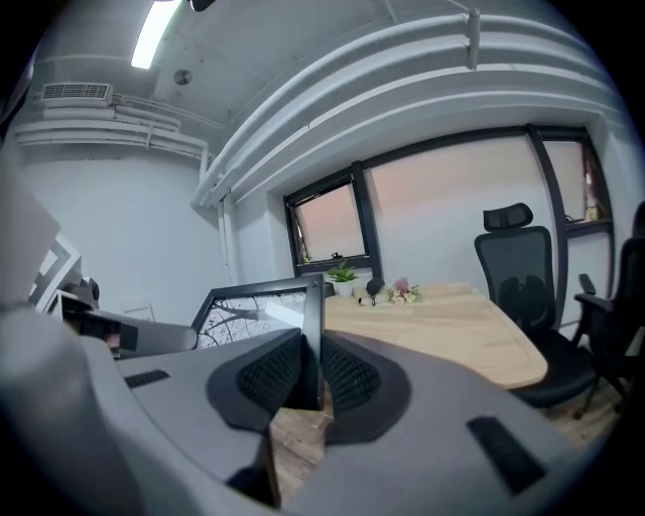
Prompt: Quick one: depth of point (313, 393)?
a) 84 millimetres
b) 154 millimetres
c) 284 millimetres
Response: a)

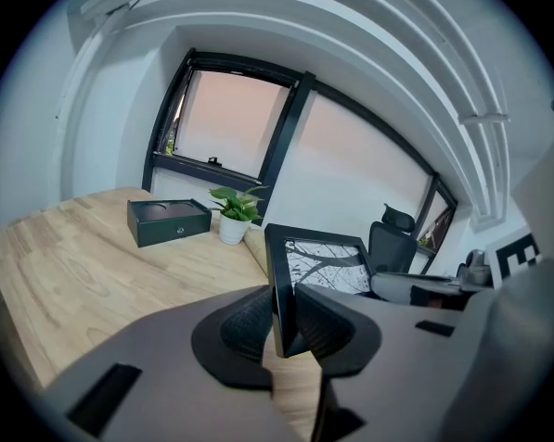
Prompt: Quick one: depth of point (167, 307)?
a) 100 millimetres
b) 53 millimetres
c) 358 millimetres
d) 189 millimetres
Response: d)

